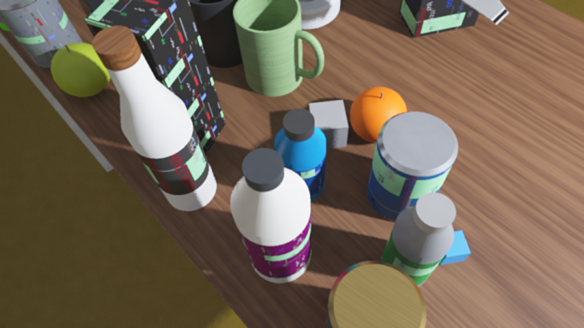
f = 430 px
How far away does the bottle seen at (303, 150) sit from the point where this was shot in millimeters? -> 413 millimeters
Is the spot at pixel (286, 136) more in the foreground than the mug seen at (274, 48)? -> yes
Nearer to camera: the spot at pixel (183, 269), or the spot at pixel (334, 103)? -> the spot at pixel (334, 103)
